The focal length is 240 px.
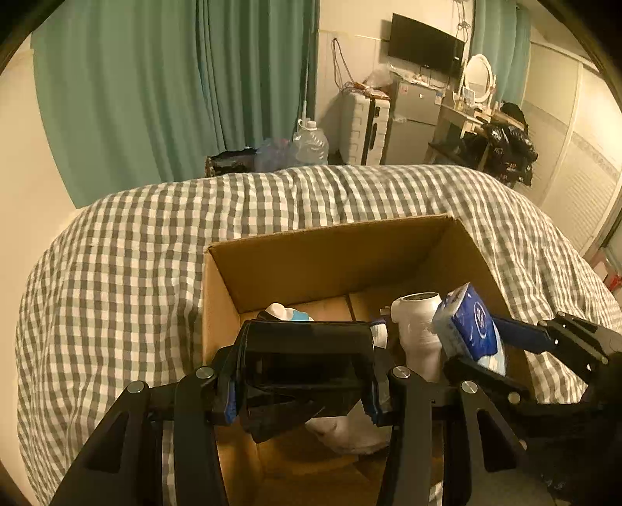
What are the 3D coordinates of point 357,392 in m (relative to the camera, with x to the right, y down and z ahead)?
(0.022, 0.050, 0.084)

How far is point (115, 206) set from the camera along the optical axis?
8.76 inches

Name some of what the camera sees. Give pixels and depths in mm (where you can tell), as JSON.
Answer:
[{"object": "water jug", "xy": [311, 143]}, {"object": "small fridge", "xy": [411, 120], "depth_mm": 1458}, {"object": "blue Vinda tissue pack", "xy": [470, 327]}, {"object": "grey-and-white checked bedspread", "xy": [116, 272], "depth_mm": 206}, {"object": "white suitcase", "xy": [365, 129], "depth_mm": 1519}, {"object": "wall TV", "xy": [423, 42]}]

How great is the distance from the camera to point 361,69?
1.470 m

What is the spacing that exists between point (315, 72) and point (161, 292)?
2.017m

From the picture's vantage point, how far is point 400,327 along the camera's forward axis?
187 mm

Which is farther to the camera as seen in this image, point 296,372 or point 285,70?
point 285,70

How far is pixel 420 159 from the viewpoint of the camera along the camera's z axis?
5.624 ft

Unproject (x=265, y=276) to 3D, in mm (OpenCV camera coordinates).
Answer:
(-31, 9, 203)

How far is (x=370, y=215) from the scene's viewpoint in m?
0.292

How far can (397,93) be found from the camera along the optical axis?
4.286ft

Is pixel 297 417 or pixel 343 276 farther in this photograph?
pixel 343 276

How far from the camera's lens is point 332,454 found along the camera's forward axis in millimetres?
171

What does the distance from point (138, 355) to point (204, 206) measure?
0.186 meters

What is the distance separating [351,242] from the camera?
7.55 inches

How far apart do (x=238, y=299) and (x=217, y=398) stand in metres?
0.160

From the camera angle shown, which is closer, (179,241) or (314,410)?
(314,410)

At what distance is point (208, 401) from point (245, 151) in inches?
86.85
